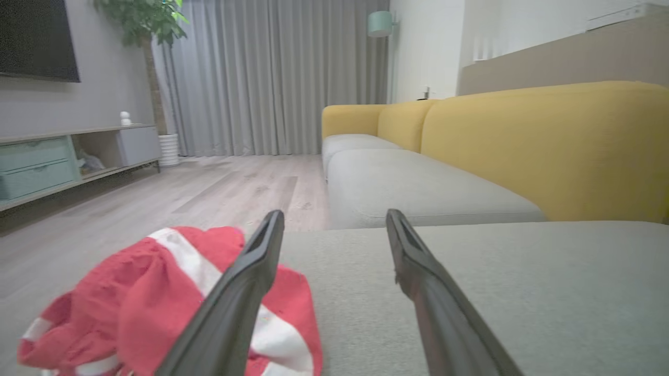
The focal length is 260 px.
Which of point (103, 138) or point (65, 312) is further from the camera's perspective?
point (103, 138)

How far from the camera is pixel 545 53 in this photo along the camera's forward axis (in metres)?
1.081

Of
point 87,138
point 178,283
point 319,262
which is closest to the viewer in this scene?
point 178,283

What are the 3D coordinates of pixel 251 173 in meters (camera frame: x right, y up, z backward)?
(-0.849, 0.273, -2.611)

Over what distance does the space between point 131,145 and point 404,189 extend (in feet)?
8.183

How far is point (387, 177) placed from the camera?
0.901m

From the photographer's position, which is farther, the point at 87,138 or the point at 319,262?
the point at 87,138

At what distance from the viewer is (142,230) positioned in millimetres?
1355

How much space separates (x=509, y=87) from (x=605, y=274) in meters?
1.334

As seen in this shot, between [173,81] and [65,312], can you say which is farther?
[173,81]

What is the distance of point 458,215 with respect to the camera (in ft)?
2.180

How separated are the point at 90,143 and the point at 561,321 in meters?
2.975

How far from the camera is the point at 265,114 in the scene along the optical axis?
11.680ft

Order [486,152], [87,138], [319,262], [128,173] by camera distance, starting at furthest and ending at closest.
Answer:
[128,173] → [87,138] → [486,152] → [319,262]

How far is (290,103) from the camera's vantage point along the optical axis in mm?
3551

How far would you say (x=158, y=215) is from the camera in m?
1.535

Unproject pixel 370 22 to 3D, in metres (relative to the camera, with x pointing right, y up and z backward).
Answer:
(0.415, 2.075, -2.927)

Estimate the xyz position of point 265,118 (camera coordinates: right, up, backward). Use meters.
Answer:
(-0.968, 1.141, -3.580)

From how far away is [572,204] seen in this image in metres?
0.671

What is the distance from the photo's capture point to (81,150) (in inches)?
77.95

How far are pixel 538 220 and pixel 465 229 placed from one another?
402mm

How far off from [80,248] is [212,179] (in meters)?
1.273

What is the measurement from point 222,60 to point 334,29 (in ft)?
5.019
